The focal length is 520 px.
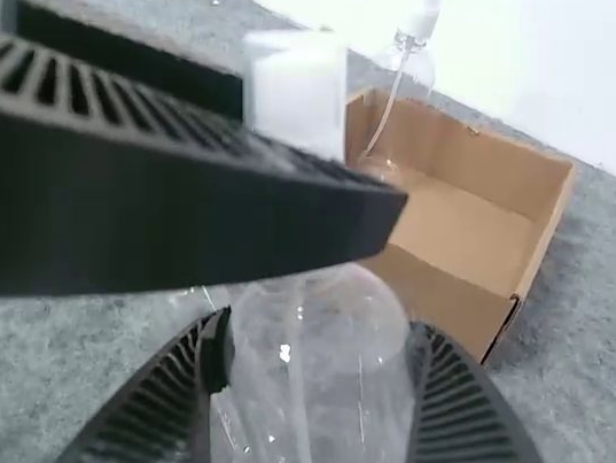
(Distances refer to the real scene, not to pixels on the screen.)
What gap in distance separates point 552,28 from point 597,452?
1.044 feet

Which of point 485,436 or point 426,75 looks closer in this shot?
point 485,436

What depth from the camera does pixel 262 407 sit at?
123mm

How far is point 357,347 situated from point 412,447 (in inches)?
1.37

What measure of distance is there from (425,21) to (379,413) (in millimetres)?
246

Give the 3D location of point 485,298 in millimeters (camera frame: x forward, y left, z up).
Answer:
(226, -78, -29)

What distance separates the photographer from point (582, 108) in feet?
1.360

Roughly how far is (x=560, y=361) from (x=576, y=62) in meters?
0.255

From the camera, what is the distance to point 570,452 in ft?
0.756

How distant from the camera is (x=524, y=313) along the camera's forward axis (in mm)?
289

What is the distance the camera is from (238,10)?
1.880 feet

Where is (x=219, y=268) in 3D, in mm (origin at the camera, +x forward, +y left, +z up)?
(74, 13, -5)

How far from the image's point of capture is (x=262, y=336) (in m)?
0.122

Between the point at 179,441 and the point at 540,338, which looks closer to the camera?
the point at 179,441

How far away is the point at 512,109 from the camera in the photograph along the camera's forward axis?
17.87 inches

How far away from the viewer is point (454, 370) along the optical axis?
4.05 inches

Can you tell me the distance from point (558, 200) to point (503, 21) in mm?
208

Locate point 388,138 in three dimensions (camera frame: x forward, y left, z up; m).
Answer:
(0.376, -0.059, 0.068)

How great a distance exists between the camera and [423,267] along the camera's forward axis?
237 mm

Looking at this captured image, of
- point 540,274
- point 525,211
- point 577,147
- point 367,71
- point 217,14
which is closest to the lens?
point 540,274

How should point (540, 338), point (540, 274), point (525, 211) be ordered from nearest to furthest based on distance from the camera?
point (540, 338) → point (540, 274) → point (525, 211)

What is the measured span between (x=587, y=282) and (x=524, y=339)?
2.96 inches

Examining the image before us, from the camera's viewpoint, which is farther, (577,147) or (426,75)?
(577,147)
